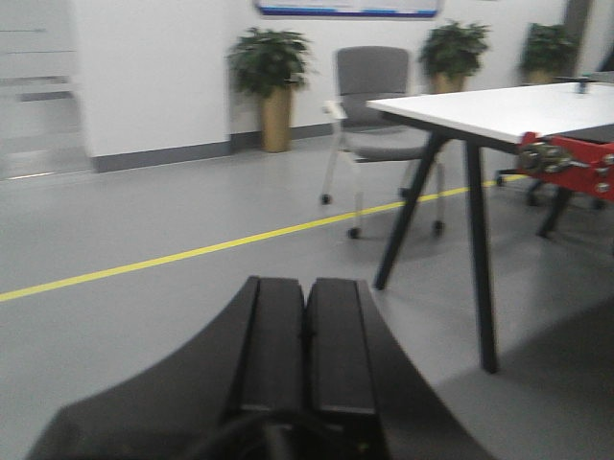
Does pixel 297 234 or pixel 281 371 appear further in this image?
pixel 297 234

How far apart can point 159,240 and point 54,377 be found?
3.307 feet

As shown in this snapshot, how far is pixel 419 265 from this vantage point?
79.98 inches

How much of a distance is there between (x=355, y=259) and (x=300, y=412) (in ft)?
6.57

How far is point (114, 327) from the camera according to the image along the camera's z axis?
1.60 metres

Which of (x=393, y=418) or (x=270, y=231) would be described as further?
(x=270, y=231)

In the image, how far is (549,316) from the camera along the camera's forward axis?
1.69 metres

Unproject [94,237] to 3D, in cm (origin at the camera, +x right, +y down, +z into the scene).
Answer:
(-100.5, 13.8, 237.1)

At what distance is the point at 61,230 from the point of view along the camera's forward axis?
2.47m

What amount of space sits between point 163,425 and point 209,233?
2.40 metres

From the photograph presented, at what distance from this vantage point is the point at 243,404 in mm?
83

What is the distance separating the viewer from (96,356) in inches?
57.34

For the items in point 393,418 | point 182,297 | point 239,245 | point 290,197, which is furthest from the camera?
point 290,197

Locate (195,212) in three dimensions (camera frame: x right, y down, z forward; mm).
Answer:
(-573, 16, 2681)

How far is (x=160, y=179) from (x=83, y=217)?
2.289 ft

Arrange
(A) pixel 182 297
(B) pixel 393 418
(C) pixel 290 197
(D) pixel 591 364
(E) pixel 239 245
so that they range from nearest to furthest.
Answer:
1. (B) pixel 393 418
2. (D) pixel 591 364
3. (A) pixel 182 297
4. (E) pixel 239 245
5. (C) pixel 290 197

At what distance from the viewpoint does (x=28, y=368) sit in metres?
1.44

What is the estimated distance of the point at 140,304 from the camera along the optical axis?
178.9cm

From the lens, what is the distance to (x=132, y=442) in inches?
2.44

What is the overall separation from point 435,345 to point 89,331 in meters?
1.16

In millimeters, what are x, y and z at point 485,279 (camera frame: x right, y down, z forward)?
(545, 202, 1377)

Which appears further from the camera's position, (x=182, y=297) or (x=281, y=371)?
(x=182, y=297)

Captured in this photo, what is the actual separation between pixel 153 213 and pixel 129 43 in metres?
1.20
